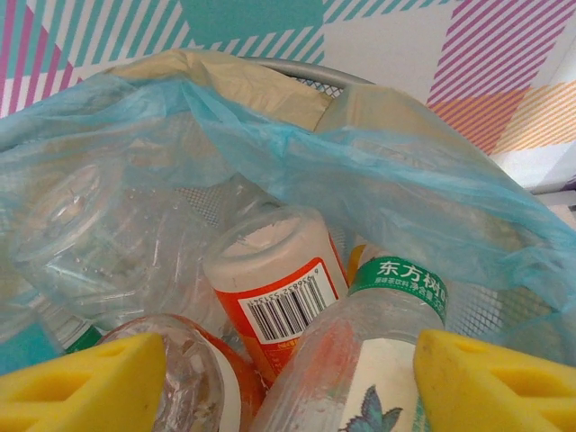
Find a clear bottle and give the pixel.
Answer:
(99, 234)

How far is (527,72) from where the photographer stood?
285 millimetres

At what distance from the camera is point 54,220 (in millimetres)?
170

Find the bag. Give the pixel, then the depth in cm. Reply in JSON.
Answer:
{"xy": [405, 171], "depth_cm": 13.1}

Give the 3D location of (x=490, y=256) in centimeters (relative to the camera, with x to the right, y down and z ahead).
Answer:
(6.9, 1.3, 11.7)

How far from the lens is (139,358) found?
79mm

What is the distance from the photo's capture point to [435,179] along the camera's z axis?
12.7cm

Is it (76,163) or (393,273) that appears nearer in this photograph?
(393,273)

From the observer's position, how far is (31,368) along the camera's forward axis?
2.77 inches

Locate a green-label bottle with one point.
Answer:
[378, 360]

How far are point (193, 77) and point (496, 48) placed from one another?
0.231 m

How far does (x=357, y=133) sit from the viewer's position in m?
0.141

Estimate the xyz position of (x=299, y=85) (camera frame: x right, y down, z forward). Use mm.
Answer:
(7, -61, 163)

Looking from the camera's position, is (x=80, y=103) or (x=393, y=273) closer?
(x=393, y=273)

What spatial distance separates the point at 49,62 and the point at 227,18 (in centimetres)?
12.6

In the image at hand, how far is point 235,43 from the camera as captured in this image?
0.240 m

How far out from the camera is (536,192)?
447mm

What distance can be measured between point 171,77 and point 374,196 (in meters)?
0.115

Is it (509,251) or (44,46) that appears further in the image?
(44,46)

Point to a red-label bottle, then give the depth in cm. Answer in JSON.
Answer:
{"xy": [274, 288], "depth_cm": 13.3}

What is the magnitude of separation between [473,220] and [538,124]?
0.302 meters
